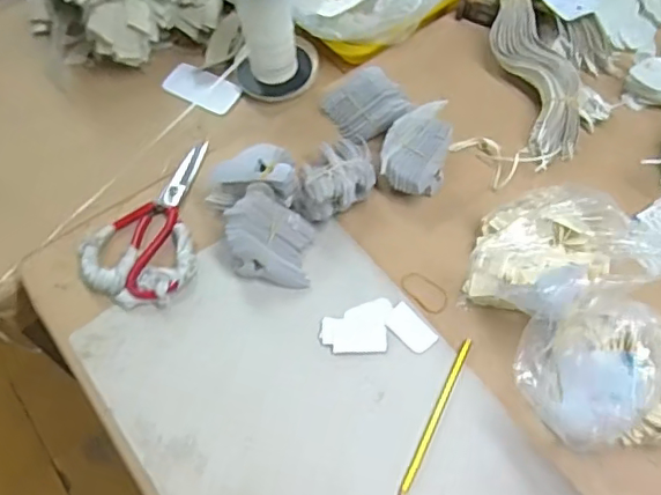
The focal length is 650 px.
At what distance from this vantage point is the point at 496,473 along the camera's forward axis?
58.0 cm

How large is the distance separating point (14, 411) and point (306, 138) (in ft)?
3.262

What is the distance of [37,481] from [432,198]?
105.8 cm

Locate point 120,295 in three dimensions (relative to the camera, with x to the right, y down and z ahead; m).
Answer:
(-0.217, 0.050, 0.670)

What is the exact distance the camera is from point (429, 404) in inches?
24.20

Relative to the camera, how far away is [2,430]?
4.461 feet

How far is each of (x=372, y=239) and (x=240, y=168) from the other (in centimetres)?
16.2

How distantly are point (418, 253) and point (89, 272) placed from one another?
1.144 ft

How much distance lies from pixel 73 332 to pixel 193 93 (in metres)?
0.358

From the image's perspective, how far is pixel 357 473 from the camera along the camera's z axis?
589mm

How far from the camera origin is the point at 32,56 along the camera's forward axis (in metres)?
0.892

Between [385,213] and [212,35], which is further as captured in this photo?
[212,35]

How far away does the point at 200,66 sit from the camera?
87.0 cm

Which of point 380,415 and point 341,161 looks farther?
point 341,161

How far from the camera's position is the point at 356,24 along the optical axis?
804mm

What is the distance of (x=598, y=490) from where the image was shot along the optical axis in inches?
22.74

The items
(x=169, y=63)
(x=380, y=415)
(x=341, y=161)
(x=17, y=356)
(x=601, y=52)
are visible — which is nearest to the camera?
(x=380, y=415)

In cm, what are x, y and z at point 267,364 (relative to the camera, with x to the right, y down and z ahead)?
(-6.2, 11.6, 64.1)

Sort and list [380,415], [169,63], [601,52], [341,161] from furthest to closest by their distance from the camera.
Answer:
1. [169,63]
2. [601,52]
3. [341,161]
4. [380,415]

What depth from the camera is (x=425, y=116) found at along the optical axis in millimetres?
703

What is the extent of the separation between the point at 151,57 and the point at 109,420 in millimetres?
505

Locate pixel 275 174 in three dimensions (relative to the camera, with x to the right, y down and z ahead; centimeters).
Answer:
(-5.7, -7.6, 67.1)

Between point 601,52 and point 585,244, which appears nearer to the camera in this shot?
point 585,244
